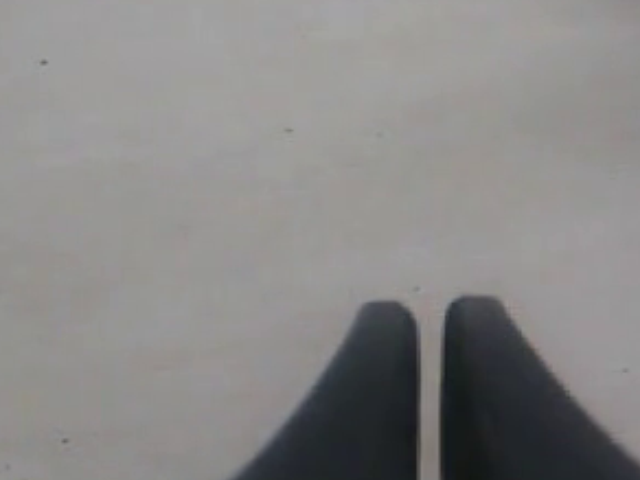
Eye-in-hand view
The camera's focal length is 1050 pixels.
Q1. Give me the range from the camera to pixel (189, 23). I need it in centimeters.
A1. It's roughly 53.6 cm from the lens.

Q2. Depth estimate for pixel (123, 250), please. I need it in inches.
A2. It's 16.0 in away.

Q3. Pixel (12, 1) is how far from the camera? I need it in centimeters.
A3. Looks like 55.8 cm.

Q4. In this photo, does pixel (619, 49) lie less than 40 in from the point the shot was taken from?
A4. yes

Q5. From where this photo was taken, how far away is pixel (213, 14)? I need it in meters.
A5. It's roughly 0.541 m from the lens.

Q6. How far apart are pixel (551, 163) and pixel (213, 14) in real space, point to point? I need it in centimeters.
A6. About 20.3 cm.

